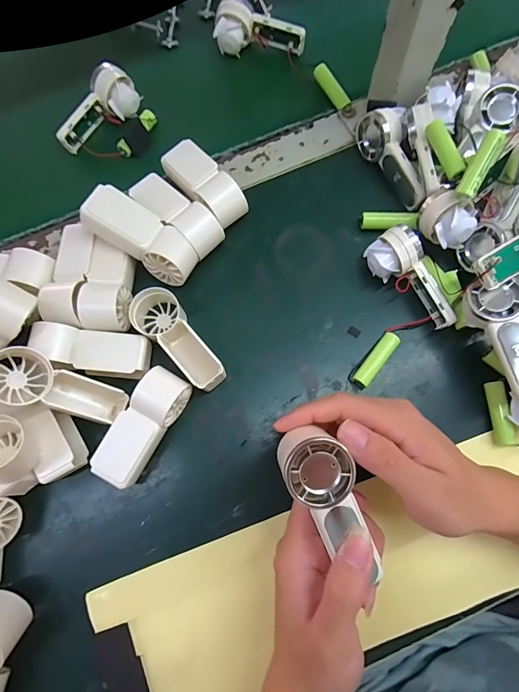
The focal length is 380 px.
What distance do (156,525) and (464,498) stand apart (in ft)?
0.730

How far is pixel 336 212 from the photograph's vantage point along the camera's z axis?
1.159 feet

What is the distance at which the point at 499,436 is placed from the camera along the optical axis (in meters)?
0.289

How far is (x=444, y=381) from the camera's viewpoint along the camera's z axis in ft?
1.011

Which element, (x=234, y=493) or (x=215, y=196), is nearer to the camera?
(x=234, y=493)

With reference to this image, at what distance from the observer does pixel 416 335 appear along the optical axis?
0.322 metres

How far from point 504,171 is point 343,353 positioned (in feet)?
0.607

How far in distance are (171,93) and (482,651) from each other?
0.649 m

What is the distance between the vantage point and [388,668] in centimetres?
32.2

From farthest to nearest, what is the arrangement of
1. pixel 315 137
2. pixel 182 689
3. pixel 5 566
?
pixel 315 137 > pixel 5 566 > pixel 182 689

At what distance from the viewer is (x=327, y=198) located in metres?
0.357

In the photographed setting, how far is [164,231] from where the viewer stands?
31.6 centimetres

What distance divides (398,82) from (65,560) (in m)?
0.483

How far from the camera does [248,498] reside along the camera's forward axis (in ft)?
0.963

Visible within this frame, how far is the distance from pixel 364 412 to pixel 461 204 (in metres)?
0.186

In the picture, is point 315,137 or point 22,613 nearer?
point 22,613

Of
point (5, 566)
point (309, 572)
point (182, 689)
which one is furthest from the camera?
point (5, 566)

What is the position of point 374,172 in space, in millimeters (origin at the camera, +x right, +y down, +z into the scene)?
(108, -163, 360)

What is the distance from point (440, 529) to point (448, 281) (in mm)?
194

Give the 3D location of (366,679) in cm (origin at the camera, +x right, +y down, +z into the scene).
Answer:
(9.8, 30.4, 32.6)

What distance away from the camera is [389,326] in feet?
1.063

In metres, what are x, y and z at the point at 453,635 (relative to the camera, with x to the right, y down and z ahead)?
(0.173, 0.258, 0.319)

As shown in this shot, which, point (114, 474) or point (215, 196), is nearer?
point (114, 474)
